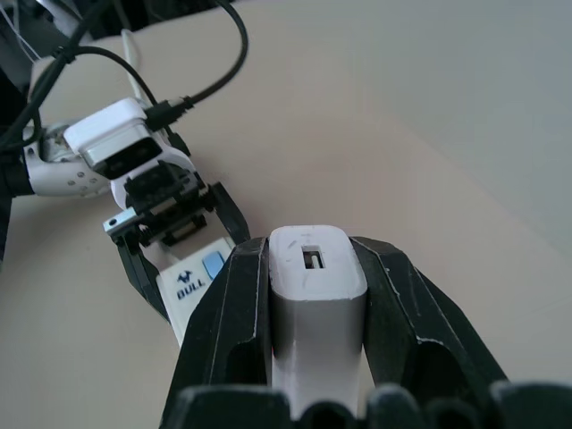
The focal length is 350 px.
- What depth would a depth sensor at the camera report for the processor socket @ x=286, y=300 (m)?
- Can't see any processor socket.
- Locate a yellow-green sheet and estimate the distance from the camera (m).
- Not in view.
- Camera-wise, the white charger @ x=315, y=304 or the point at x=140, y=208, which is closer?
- The white charger @ x=315, y=304.
